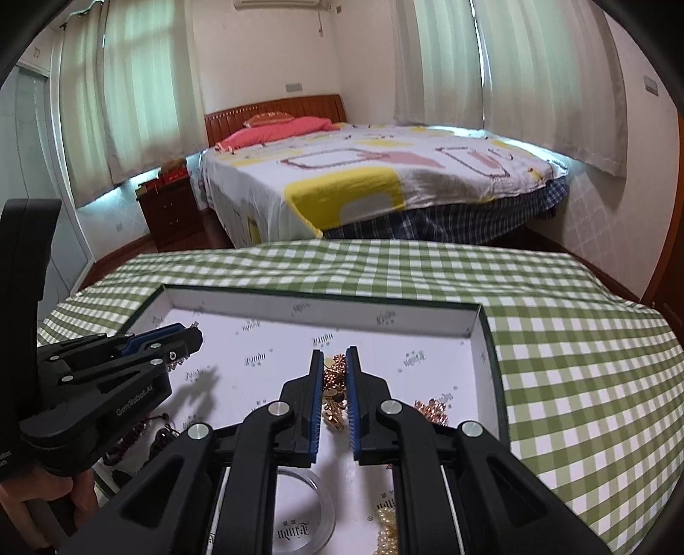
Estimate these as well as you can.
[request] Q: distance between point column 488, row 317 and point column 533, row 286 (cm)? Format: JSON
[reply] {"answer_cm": 13.9}
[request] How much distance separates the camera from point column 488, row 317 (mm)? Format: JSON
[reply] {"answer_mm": 207}
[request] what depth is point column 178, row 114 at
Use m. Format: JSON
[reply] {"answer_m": 1.516}
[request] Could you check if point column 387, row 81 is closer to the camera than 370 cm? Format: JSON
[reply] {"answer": true}
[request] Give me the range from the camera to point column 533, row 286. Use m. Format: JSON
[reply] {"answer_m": 0.268}
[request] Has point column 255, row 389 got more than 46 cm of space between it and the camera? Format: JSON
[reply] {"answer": false}
